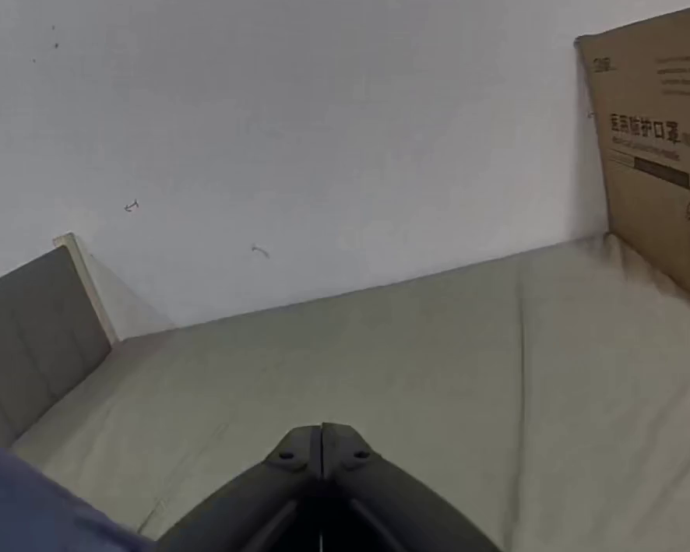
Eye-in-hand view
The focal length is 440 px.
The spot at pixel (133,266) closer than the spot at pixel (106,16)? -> nope
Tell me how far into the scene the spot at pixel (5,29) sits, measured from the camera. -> 967 mm
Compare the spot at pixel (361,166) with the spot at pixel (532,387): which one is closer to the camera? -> the spot at pixel (532,387)
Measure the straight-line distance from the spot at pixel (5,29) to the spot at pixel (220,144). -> 866 mm
